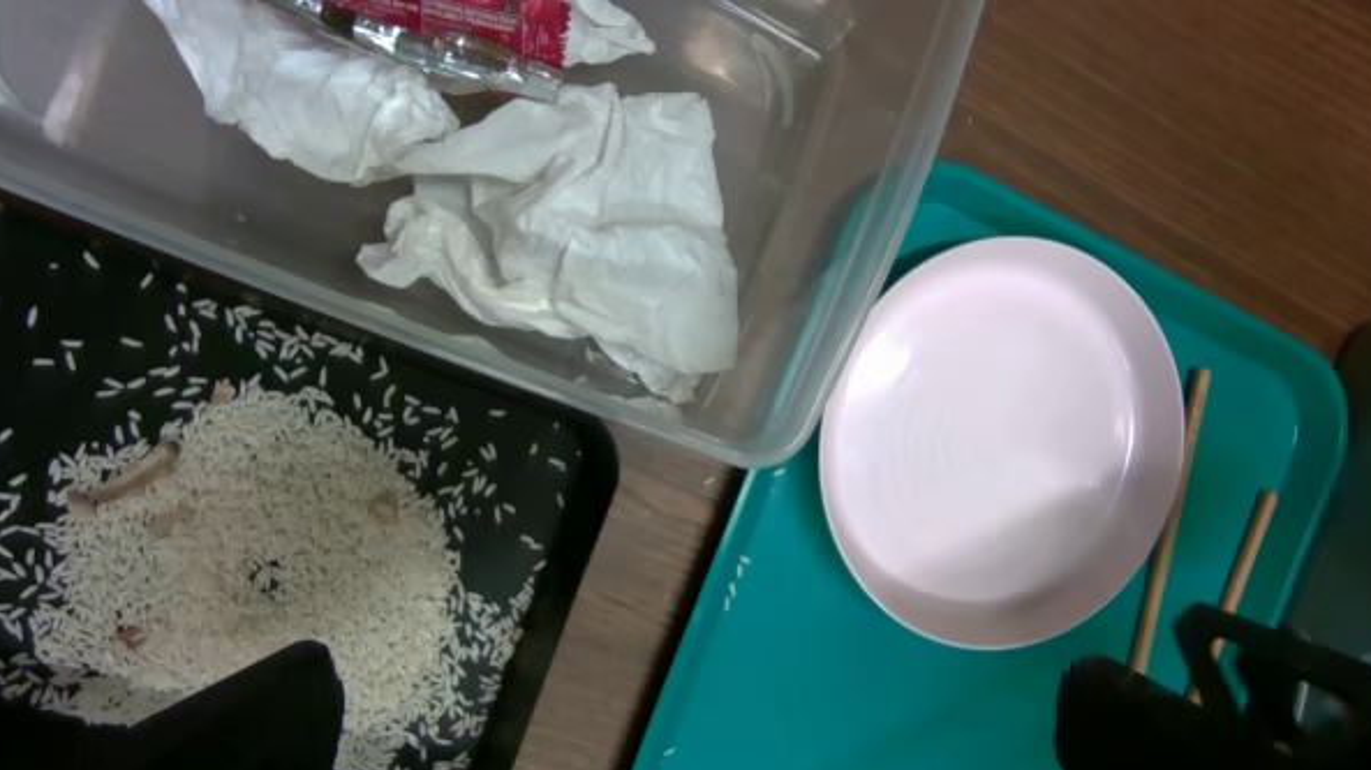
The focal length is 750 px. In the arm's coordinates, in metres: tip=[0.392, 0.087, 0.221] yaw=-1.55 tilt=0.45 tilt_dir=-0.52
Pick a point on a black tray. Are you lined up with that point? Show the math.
Black tray: at (24, 267)
Where the gripper would land: (571, 460)
Error right in the picture ≈ -0.191 m
Error up in the picture ≈ 0.073 m
Picture right, in the arm's axes = (cos(yaw), sin(yaw)) = (cos(-1.55), sin(-1.55)) = (0.021, -1.000)
Picture up, in the arm's axes = (-sin(yaw), cos(yaw)) = (1.000, 0.021)
Move = error right * picture right + error up * picture up = -0.191 * (0.021, -1.000) + 0.073 * (1.000, 0.021) = (0.069, 0.193) m
Goal = tip + move = (0.392, 0.087) + (0.069, 0.193) = (0.461, 0.280) m
Distance to move = sqrt(0.069^2 + 0.193^2) = 0.205 m
Lined up (within 0.02 m)? 0.205 >= 0.02, so no
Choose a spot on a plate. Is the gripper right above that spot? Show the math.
Plate: at (1002, 454)
Where the gripper would land: (571, 460)
Error right in the picture ≈ 0.201 m
Error up in the picture ≈ -0.001 m
Picture right, in the arm's axes = (cos(yaw), sin(yaw)) = (cos(-1.55), sin(-1.55)) = (0.021, -1.000)
Picture up, in the arm's axes = (-sin(yaw), cos(yaw)) = (1.000, 0.021)
Move = error right * picture right + error up * picture up = 0.201 * (0.021, -1.000) + (-0.001) * (1.000, 0.021) = (0.003, -0.201) m
Goal = tip + move = (0.392, 0.087) + (0.003, -0.201) = (0.395, -0.114) m
Distance to move = sqrt(0.003^2 + (-0.201)^2) = 0.201 m
Lined up (within 0.02 m)? 0.201 >= 0.02, so no
